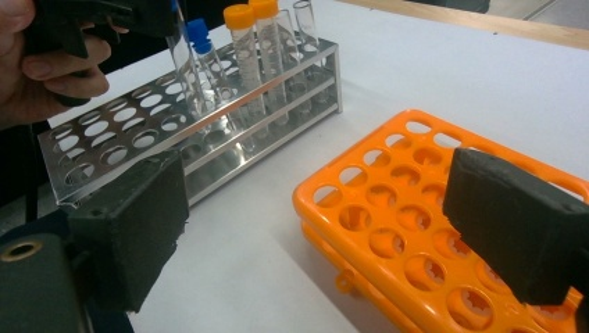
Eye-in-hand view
distance from camera to the surface at column 202, row 104? (Unit: millimetres) Leave out the unit.
Answer: 229
How far does the surface at column 524, row 285 sit from the surface at column 338, row 185? (Unit: millimetres) Leave out the unit.
Answer: 120
Looking at this photo, would you say the surface at column 524, row 285 is nearer to the camera than the surface at column 364, row 164? Answer yes or no.
Answer: yes
Could you estimate how much farther the surface at column 281, row 188 is from the camera than the surface at column 338, row 185? (Unit: millimetres) Leave out the unit.
Answer: 71
Is the surface at column 178, row 204 more remote from the camera than the surface at column 253, row 89? Answer yes or no.
Answer: no
The surface at column 364, row 164 and the surface at column 253, row 89: distance? (Unit: millimetres) Leave out the unit.
Answer: 107
how far between the surface at column 178, row 204 and the surface at column 281, row 188
(Unit: millimetres) Leave out the unit.
Answer: 181
